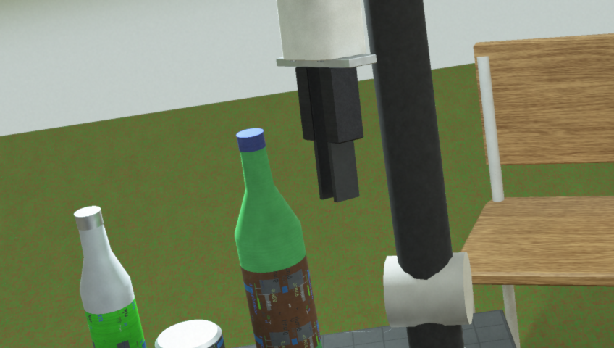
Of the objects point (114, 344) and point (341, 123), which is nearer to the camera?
point (341, 123)

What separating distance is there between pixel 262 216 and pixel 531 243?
1.34 meters

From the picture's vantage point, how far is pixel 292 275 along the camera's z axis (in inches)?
49.04

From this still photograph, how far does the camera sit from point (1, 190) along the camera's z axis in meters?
4.93

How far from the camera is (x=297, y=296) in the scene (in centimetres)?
125.5

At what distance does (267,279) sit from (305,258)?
0.171 ft

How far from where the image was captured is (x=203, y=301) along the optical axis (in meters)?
3.52

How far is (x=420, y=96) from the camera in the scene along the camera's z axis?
3.605ft

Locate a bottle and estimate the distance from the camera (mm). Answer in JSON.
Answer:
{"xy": [106, 288], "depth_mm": 1280}

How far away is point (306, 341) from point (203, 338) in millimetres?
135

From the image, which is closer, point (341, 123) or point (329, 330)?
point (341, 123)

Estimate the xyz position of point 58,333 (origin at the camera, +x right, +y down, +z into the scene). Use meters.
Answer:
(-0.774, 0.494, 3.472)

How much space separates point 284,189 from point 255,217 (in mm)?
3133

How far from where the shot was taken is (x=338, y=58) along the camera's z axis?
2.504ft

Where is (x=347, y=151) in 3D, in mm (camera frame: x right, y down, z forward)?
(29, -16, 800)

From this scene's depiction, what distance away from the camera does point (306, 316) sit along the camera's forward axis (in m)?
1.27

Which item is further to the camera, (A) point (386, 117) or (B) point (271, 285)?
(B) point (271, 285)

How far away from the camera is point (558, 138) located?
2598mm
